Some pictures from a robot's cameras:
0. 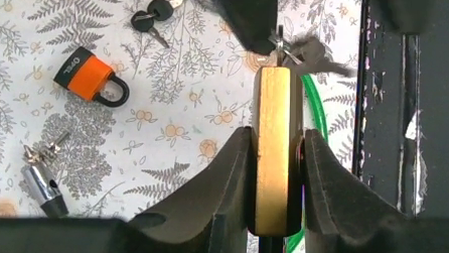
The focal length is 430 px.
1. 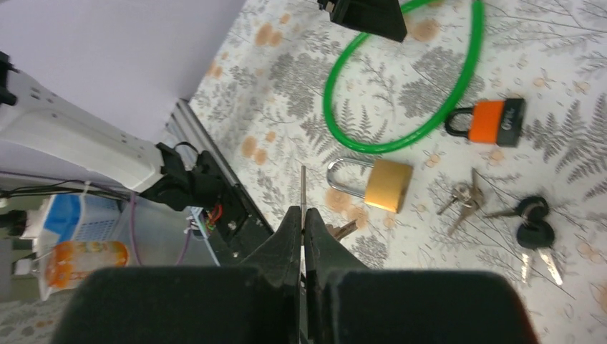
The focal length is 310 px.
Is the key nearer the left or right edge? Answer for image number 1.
right
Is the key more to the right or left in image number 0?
left
